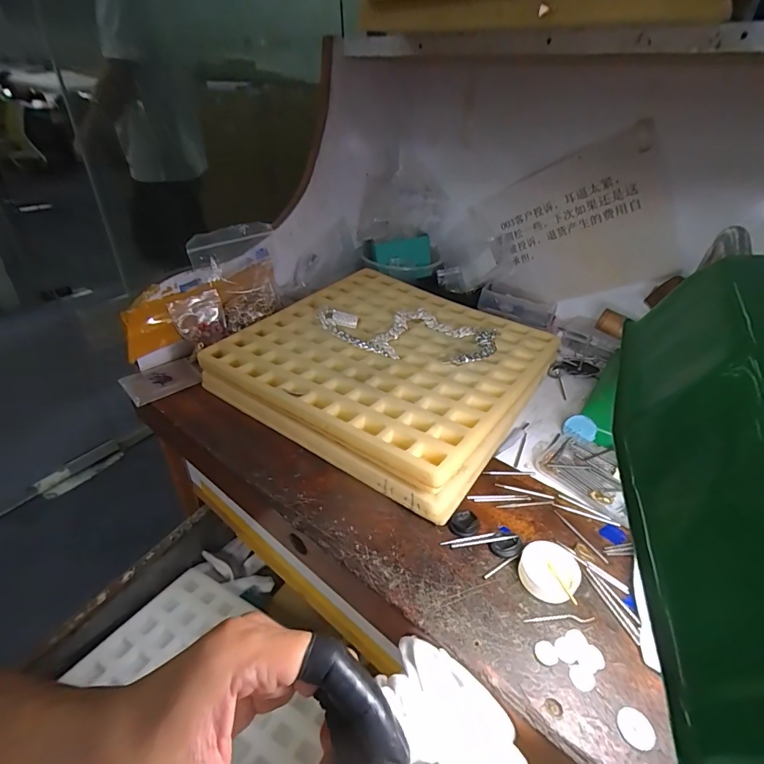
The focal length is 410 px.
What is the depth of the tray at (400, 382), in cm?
40.0
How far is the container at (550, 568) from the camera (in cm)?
24.1
